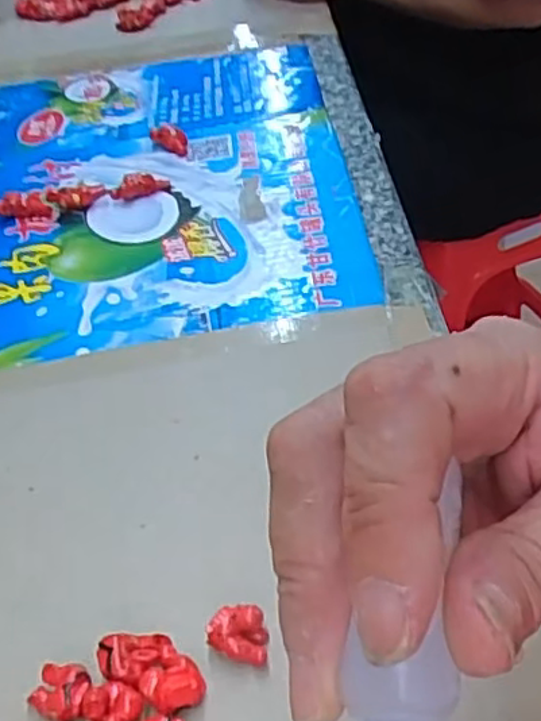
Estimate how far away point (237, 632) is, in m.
0.274
